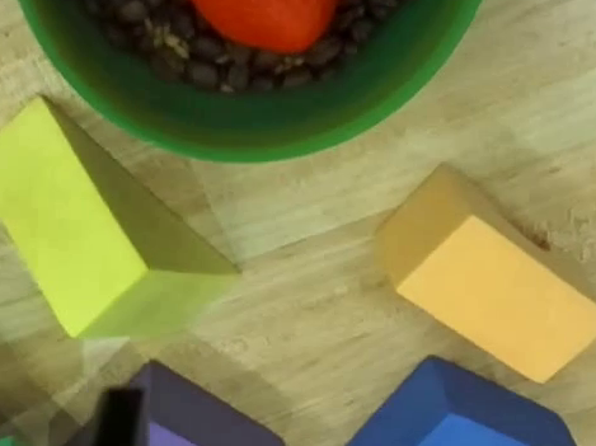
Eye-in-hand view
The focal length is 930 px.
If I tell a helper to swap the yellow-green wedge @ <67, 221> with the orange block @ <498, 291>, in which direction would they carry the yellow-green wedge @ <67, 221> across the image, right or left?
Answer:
right
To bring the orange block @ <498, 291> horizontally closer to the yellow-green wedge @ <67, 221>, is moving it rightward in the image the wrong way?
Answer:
yes
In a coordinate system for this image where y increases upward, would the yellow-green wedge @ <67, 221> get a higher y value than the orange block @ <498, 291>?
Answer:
yes
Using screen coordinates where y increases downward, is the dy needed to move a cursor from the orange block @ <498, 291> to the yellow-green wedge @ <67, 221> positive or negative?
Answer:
negative
